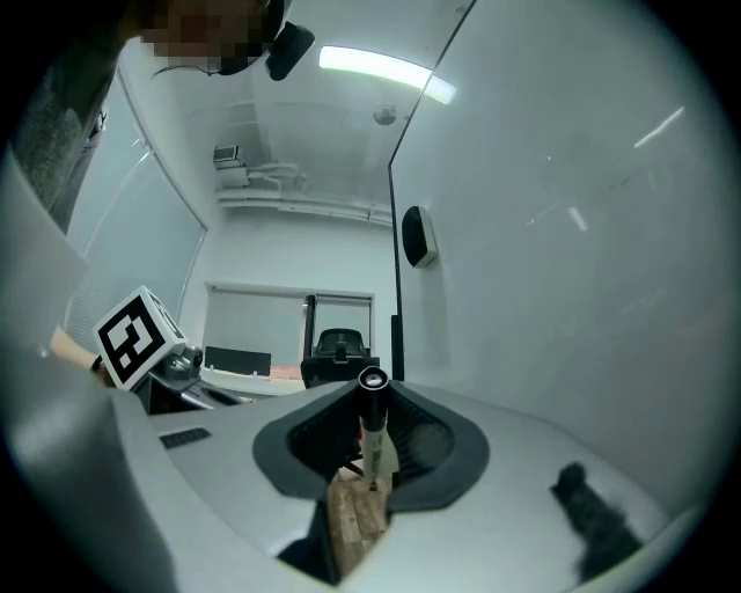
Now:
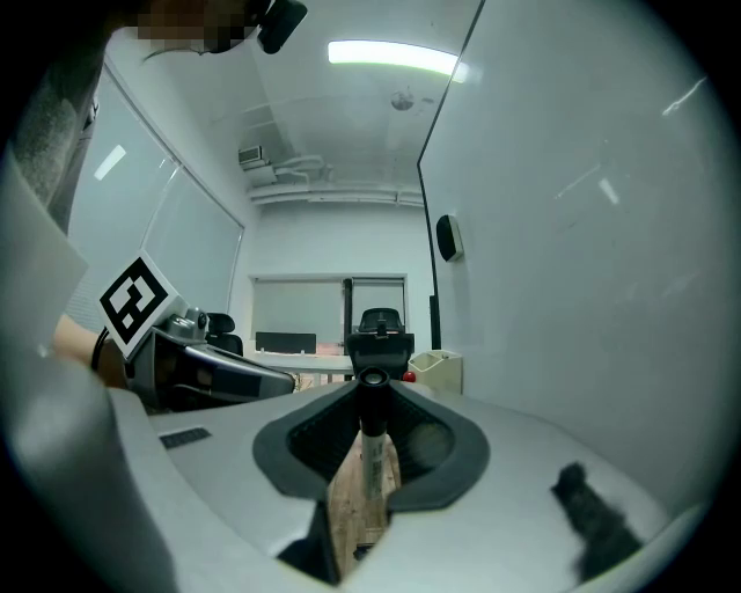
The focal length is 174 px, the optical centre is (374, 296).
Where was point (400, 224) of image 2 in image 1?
[370, 242]
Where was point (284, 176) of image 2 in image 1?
[256, 180]
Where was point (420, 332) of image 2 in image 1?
[383, 357]
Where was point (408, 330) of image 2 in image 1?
[373, 353]
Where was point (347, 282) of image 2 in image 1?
[311, 298]
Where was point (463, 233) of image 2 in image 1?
[437, 230]
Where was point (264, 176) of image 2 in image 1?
[236, 178]
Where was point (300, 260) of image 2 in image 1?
[262, 270]
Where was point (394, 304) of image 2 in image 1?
[358, 325]
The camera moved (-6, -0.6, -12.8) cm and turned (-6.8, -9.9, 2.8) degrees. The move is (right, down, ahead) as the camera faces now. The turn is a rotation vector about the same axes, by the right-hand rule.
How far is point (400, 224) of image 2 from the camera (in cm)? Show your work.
Match in image 1: (370, 242)
Lens distortion: small
Without the rotation = (370, 242) rotated by (6.8, 9.9, -2.8) degrees = (397, 217)
Parallax in y = 217 - 224 = -7 px, too small to triangulate
Depth by eye ≈ 242.1 cm
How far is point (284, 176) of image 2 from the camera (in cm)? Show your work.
Match in image 1: (256, 180)
Lens distortion: too large to triangulate
Depth by eye ≈ 200.4 cm
